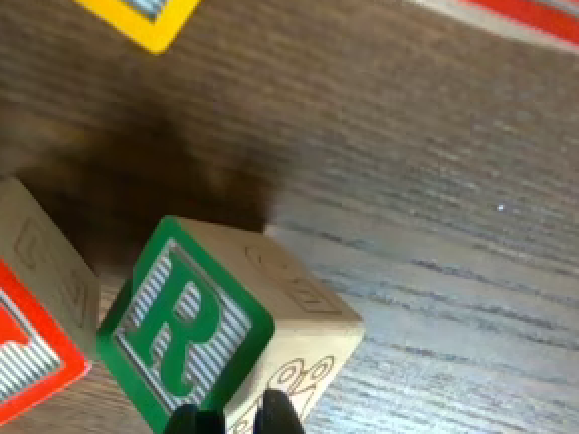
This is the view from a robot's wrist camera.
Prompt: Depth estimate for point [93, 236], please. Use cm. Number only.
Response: 13

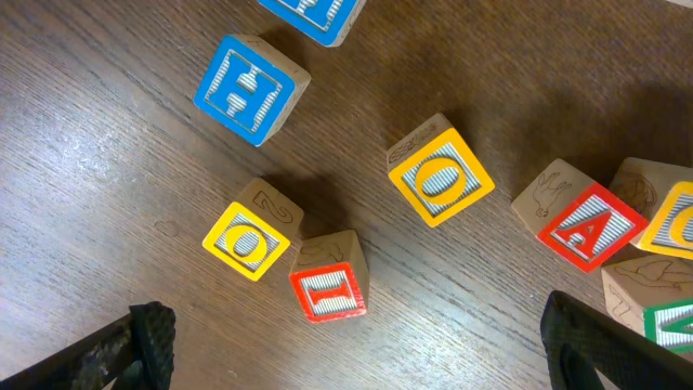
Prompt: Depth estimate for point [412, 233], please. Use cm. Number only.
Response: 18

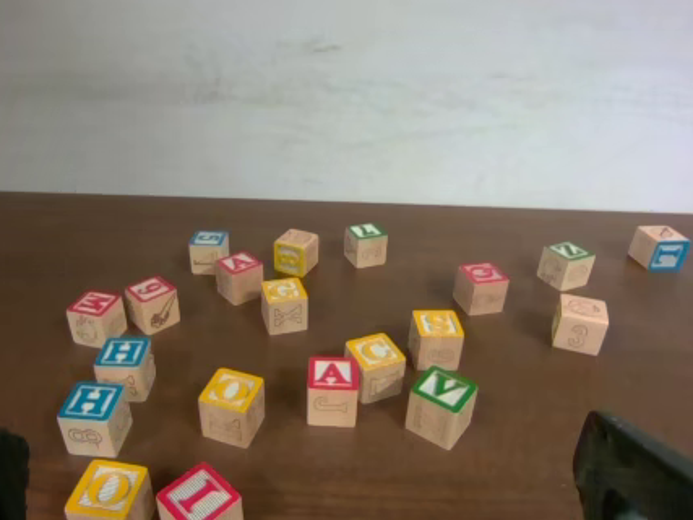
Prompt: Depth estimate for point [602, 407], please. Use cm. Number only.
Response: 36

